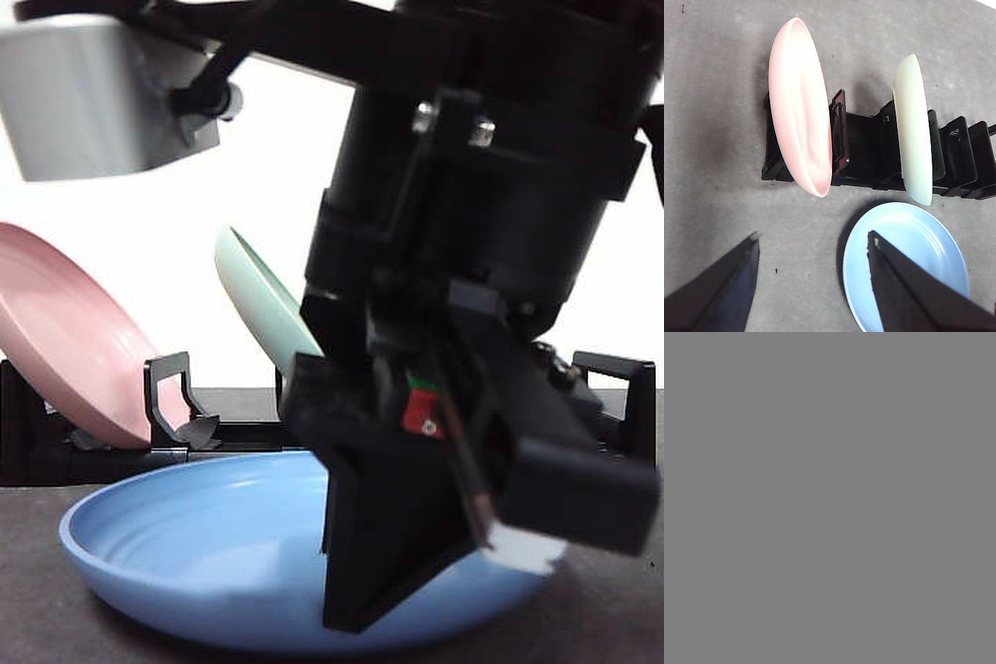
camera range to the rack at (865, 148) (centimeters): 47.6
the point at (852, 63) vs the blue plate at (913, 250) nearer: blue plate at (913, 250)
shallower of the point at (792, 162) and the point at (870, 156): point at (792, 162)
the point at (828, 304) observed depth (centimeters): 38.9
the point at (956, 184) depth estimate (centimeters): 48.4
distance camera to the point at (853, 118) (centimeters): 48.3
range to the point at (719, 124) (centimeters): 40.3
